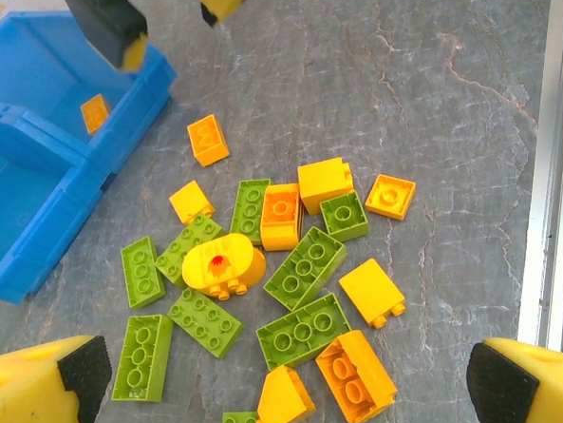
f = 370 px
<question>camera to the surface at <146, 183> distance pls
1. 190.8 cm 2. 408.0 cm 3. 41.7 cm 4. 89.2 cm</question>
<answer>3.</answer>
<question>Please give distance of the binned orange brick at <95, 113> from the surface at <281, 3>.
1. 28.7 cm 2. 18.9 cm 3. 12.4 cm</question>
<answer>1.</answer>
<question>the depth at the binned orange brick at <95, 113>?
1. 24.3 cm 2. 46.0 cm</question>
<answer>2.</answer>
<question>Find which of the surface at <188, 252> and the surface at <486, 386> lies farther from the camera.
1. the surface at <188, 252> 2. the surface at <486, 386></question>
<answer>1.</answer>
<question>Is it the surface at <28, 214> or the surface at <165, 247> that's farther from the camera?
1. the surface at <28, 214> 2. the surface at <165, 247></question>
<answer>1.</answer>
<question>How far from the camera would you say the surface at <281, 3> is?
1. 35.3 cm 2. 74.3 cm 3. 51.2 cm</question>
<answer>3.</answer>
<question>Let me know the depth of the surface at <62, 49>.
1. 18.0 cm 2. 10.7 cm 3. 30.2 cm 4. 50.7 cm</question>
<answer>4.</answer>
